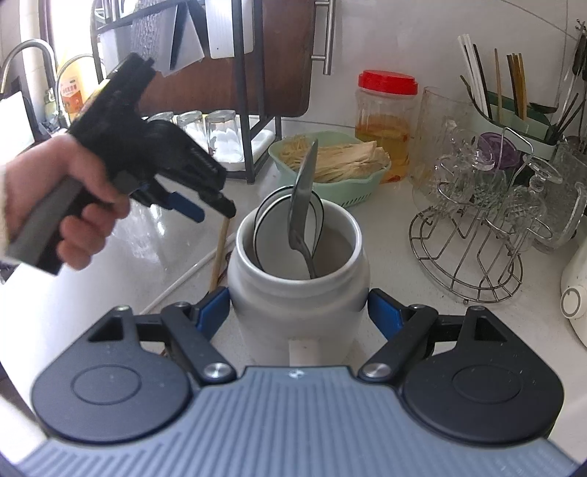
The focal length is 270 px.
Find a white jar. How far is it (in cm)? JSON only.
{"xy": [290, 321], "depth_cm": 11.3}
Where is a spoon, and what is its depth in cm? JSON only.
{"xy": [302, 189], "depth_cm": 12.1}
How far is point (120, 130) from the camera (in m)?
0.159
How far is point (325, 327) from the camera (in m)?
0.117
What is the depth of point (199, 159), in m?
0.213
